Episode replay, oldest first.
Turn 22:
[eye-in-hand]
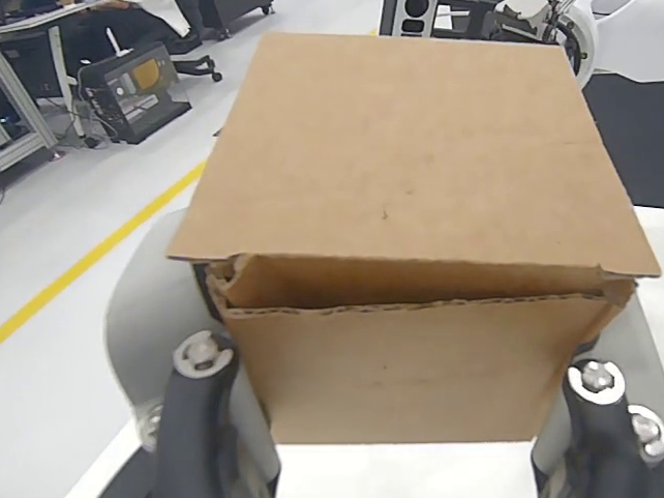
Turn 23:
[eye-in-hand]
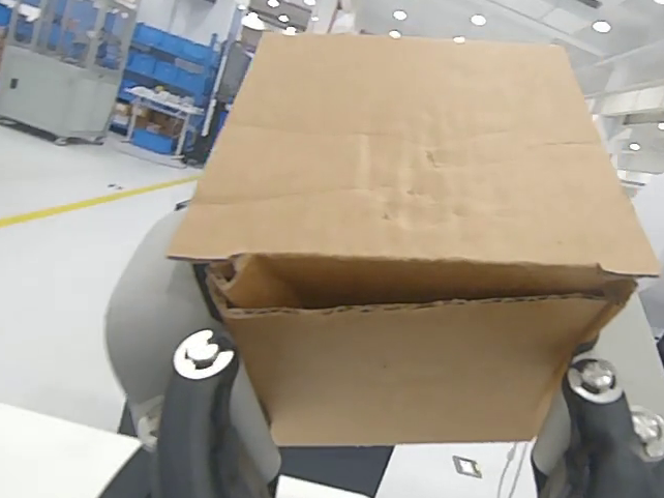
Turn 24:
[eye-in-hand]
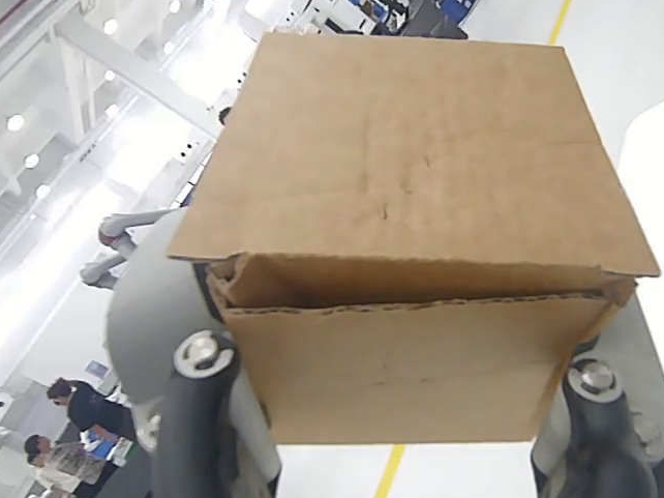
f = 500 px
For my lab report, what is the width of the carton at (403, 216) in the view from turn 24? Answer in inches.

3.1 inches.

